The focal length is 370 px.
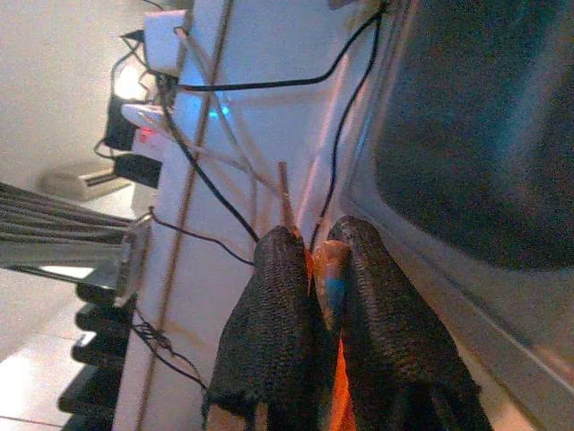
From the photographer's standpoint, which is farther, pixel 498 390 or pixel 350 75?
pixel 350 75

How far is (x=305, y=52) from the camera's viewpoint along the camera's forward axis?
46.7cm

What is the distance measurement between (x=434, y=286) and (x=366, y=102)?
0.30 meters

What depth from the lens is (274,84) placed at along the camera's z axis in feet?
1.36

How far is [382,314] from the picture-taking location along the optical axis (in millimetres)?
64

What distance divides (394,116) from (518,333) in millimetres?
310

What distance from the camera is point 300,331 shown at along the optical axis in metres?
0.06

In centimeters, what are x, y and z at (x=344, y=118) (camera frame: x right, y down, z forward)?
(7.5, -13.3, 49.1)

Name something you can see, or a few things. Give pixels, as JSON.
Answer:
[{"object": "thin stick", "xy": [285, 194]}]

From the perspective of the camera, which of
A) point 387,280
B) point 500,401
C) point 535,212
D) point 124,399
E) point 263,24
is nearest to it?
point 387,280

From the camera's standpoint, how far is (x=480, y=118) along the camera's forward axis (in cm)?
40.9

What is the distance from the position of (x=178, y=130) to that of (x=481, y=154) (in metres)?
0.37

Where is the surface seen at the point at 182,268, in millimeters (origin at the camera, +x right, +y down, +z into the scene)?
(-157, 74, 532)

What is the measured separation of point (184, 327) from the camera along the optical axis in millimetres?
564

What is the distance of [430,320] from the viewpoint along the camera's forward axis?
0.213 feet

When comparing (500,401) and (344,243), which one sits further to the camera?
(500,401)

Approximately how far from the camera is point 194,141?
0.48 metres

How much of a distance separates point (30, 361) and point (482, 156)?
1088mm
